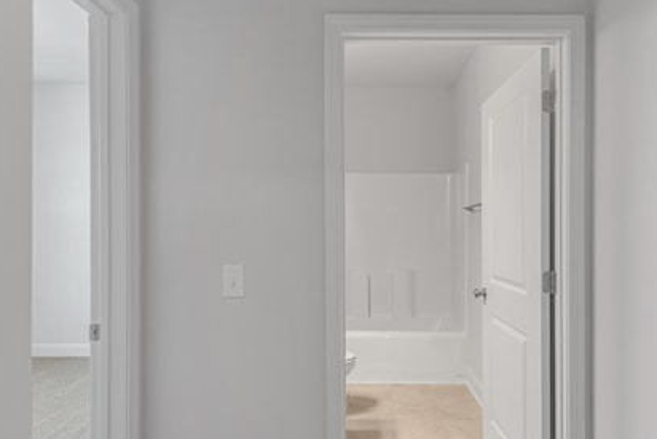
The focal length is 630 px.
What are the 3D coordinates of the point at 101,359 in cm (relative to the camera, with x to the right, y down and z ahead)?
(-77, 48, 219)

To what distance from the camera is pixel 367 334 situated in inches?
198

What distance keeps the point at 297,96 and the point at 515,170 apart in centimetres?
107

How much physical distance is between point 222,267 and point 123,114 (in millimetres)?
636

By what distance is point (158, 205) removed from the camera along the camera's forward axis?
237 cm

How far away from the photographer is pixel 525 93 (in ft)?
8.69

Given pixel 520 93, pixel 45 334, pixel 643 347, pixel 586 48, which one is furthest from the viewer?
pixel 45 334

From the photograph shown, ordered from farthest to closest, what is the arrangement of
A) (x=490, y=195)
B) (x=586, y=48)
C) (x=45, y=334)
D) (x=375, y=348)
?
1. (x=45, y=334)
2. (x=375, y=348)
3. (x=490, y=195)
4. (x=586, y=48)

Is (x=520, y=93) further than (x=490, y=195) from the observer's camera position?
No

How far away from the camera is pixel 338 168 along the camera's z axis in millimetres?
2326

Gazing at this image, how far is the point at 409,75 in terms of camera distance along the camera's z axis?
5.43 m

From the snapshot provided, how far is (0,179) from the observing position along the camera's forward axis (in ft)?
3.06

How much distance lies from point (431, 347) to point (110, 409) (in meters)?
3.17

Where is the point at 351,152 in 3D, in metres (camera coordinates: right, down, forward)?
(0.22, -0.62, 5.91)

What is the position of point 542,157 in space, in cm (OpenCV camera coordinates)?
(85, -25, 244)

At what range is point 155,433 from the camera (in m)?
2.35

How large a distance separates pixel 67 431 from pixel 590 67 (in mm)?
3500

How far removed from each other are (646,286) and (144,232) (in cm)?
171

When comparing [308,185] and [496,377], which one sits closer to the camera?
[308,185]

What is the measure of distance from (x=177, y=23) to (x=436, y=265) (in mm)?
3934

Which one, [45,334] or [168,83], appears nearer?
[168,83]

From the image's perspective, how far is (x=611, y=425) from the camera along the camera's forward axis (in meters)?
2.03

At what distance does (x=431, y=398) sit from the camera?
452 centimetres
